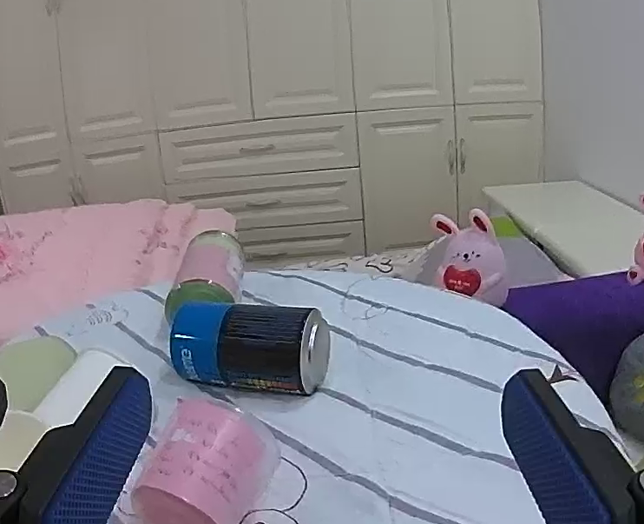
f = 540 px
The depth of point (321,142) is 2.0 m.
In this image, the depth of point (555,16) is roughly 1.8 m.
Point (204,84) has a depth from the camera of 2.0 m.
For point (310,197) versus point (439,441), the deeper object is point (310,197).
